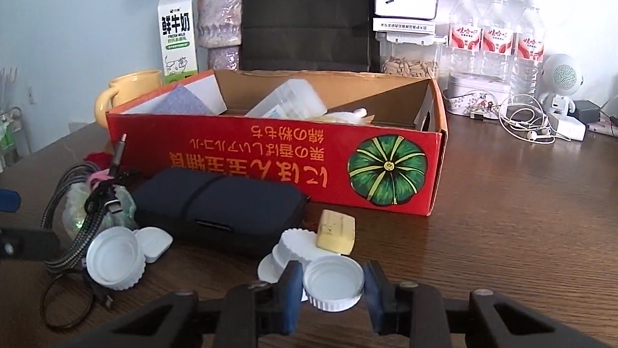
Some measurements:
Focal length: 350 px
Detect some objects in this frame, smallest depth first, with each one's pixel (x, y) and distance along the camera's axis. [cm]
yellow block: [336, 233]; 20.2 cm
red cardboard box: [393, 163]; 25.2 cm
yellow mug: [121, 90]; 44.6 cm

